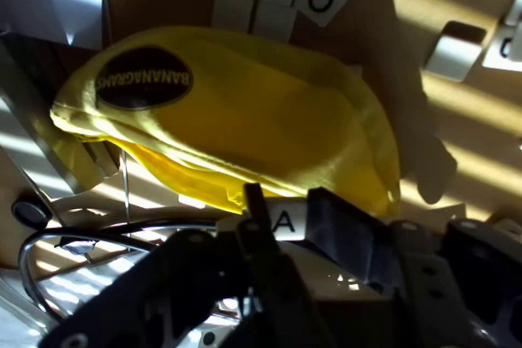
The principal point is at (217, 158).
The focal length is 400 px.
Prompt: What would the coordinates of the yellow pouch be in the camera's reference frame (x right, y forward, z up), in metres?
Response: (0.007, 0.187, 0.024)

